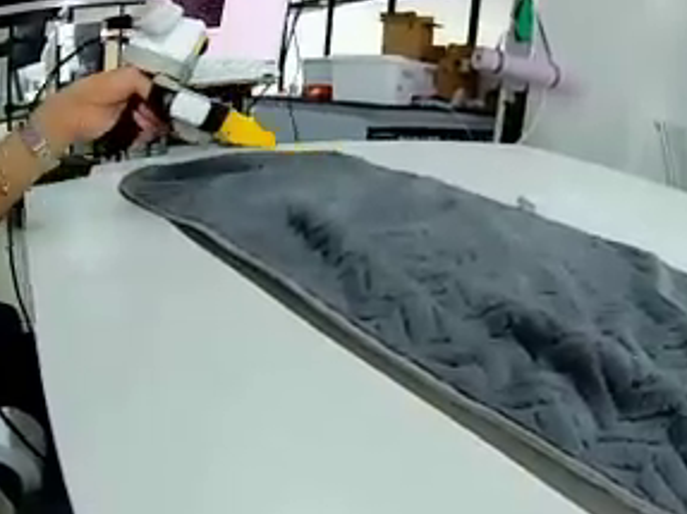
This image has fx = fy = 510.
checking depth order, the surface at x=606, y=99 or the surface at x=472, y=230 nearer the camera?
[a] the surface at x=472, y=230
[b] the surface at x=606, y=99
[a] the surface at x=472, y=230
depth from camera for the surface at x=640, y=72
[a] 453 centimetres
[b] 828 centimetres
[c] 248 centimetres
[c] 248 centimetres
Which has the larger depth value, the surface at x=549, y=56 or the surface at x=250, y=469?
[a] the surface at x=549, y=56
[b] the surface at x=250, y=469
[a] the surface at x=549, y=56
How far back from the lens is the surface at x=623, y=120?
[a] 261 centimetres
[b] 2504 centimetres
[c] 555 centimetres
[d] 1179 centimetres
[a] 261 centimetres
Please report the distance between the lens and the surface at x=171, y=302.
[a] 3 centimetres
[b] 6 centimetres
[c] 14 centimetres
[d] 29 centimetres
[d] 29 centimetres
